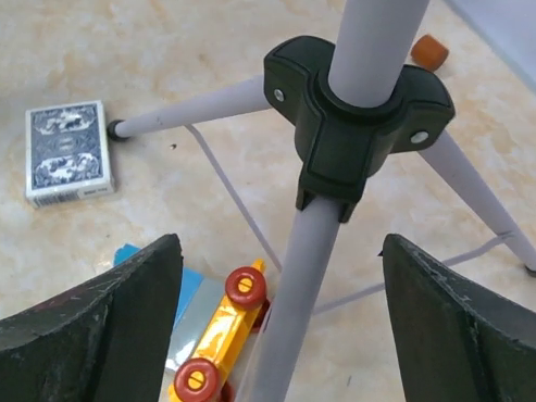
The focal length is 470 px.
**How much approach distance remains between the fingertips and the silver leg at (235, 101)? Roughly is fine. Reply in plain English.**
About 7 cm along the axis.

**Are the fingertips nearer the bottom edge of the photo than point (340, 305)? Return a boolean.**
False.

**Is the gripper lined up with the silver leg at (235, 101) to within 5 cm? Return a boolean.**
True

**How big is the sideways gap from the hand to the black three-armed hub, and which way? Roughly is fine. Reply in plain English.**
Something like 2 cm right.

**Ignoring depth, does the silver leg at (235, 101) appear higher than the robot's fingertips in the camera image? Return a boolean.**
True.

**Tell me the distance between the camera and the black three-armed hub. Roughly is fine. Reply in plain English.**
Depth: 13 cm.

